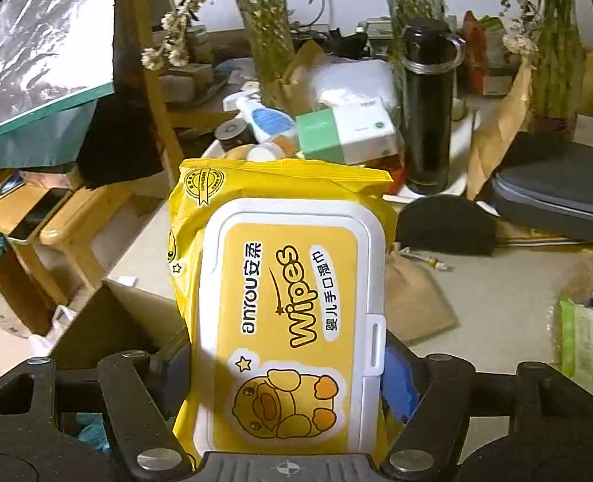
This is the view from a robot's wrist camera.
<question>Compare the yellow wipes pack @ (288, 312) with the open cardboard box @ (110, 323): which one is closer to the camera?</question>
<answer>the yellow wipes pack</answer>
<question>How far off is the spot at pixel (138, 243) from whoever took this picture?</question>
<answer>25.0 in</answer>
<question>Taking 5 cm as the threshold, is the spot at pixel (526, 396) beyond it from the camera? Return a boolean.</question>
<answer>true</answer>
